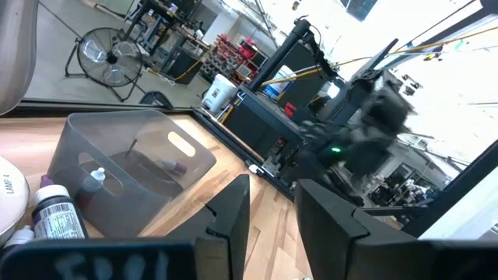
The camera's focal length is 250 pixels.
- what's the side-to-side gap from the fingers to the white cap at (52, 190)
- Left: 7.5 inches
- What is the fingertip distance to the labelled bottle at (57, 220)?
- Approx. 8.0 inches
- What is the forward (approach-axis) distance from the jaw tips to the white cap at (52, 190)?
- Approx. 4.0 inches
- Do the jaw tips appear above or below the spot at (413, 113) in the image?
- Below
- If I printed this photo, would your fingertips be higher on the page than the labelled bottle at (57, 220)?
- Yes
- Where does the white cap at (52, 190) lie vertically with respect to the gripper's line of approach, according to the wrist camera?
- Down: 2.5 inches
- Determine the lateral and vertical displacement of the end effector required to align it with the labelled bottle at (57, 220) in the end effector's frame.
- Left: 6.8 inches and down: 3.0 inches
